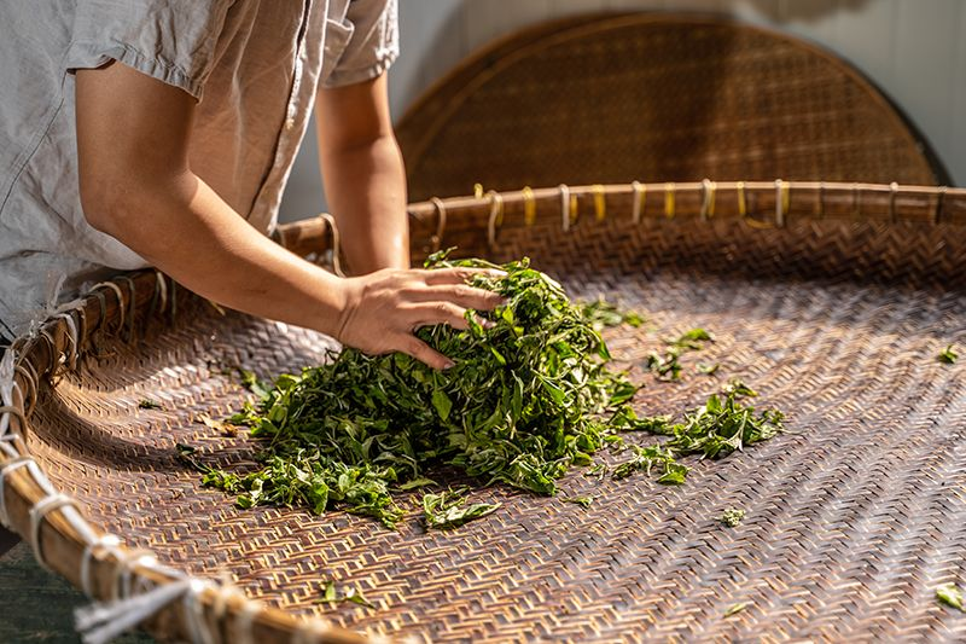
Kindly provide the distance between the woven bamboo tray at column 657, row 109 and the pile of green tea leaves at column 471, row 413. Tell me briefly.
I get 1.29 m.
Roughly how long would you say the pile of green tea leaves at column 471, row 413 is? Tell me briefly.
Roughly 0.46 m at its longest.
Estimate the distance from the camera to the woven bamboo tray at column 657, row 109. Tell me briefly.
Estimated at 2.52 m.
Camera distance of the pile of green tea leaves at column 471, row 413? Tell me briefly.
Depth: 1.32 m.
